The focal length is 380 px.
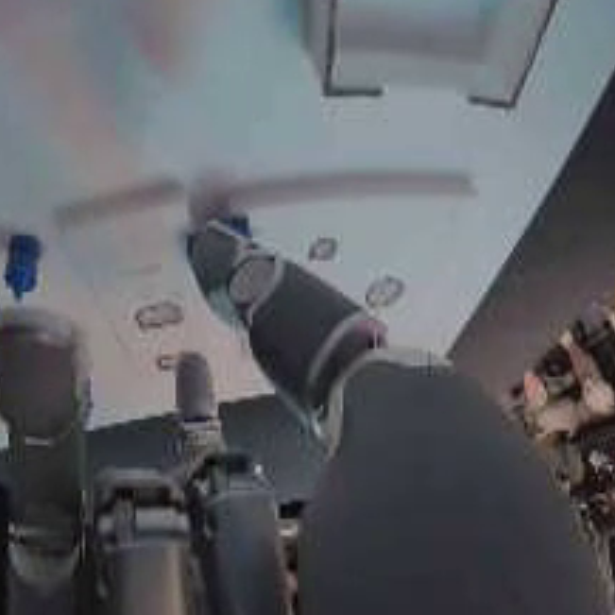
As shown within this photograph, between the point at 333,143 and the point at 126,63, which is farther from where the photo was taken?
the point at 333,143

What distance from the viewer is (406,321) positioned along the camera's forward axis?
247mm

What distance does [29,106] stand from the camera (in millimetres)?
103

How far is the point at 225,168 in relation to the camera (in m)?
0.147

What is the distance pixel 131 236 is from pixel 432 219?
139 millimetres

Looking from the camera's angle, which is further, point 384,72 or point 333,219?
point 333,219

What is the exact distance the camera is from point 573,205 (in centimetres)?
20.1

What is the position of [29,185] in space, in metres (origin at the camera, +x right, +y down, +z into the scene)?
(-0.103, -0.043, 0.122)

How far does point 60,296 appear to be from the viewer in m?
0.165

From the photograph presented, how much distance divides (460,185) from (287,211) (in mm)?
84

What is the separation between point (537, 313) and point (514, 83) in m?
0.220

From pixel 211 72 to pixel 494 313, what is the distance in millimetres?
241

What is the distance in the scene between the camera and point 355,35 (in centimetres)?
10.3

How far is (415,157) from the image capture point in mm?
162

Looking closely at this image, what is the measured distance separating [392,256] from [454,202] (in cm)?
3.9

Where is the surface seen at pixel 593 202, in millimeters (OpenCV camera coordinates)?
(175, -62, 201)

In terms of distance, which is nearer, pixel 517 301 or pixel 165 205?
pixel 165 205

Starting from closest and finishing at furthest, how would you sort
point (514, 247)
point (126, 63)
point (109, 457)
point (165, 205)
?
1. point (126, 63)
2. point (165, 205)
3. point (514, 247)
4. point (109, 457)

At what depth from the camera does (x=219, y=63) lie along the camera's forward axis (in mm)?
118

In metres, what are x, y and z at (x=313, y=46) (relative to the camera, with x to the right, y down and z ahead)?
(0.002, -0.067, 0.115)

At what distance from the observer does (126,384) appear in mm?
233

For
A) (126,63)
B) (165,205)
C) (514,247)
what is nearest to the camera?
(126,63)

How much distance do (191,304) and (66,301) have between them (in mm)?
64
